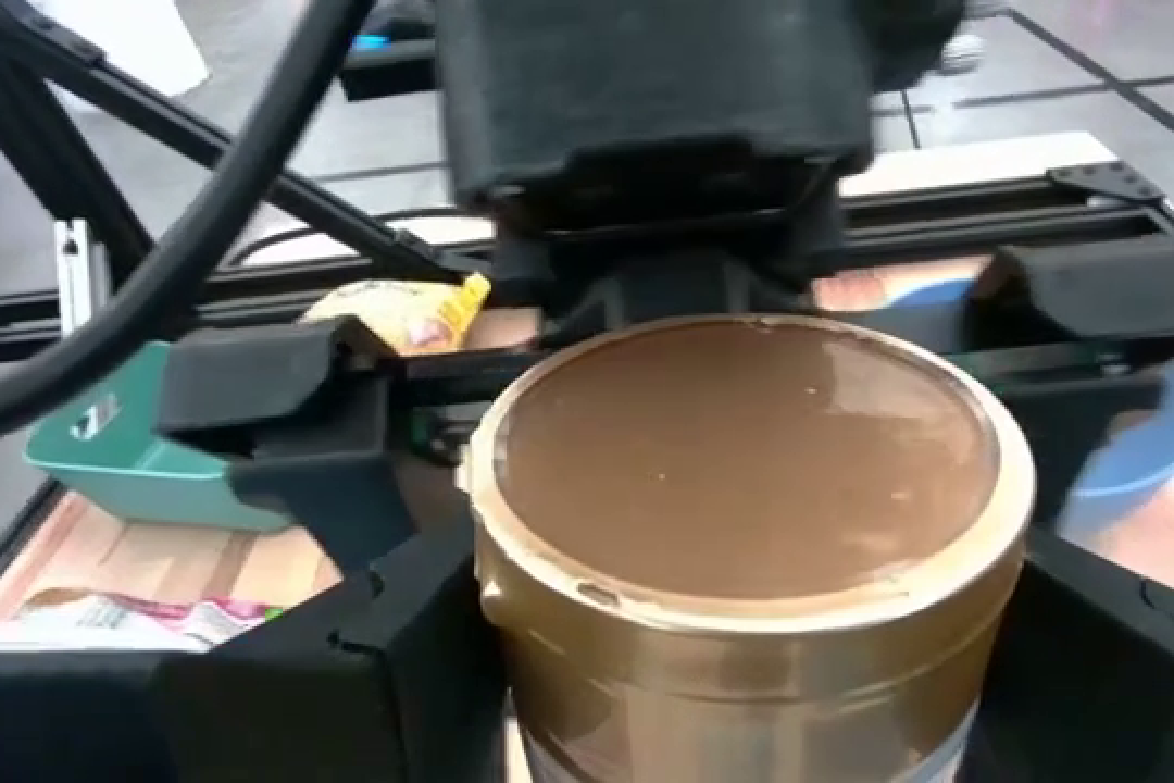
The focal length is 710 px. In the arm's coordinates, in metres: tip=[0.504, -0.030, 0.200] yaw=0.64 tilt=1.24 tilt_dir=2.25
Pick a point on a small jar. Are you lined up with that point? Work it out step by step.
Small jar: at (748, 475)
Going straight down, the gripper lands at: (734, 517)
Gap right in the picture ≈ 0.001 m
Gap up in the picture ≈ -0.020 m (measured parallel to the ground, though from here the point appears above the landing spot)
Picture right, in the arm's axes = (cos(yaw), sin(yaw)) = (cos(0.64), sin(0.64)) = (0.802, 0.597)
Picture up, in the arm's axes = (-sin(yaw), cos(yaw)) = (-0.597, 0.802)
Move = gap right · picture right + gap up · picture up = 0.001 · (0.802, 0.597) + (-0.020) · (-0.597, 0.802) = (0.013, -0.015) m
Goal = tip + move = (0.504, -0.030) + (0.013, -0.015) = (0.517, -0.045) m
Length of the move = √(0.013² + (-0.015)²) = 0.01985 m
Lined up (within 0.02 m)? 0.01985 < 0.02, so yes
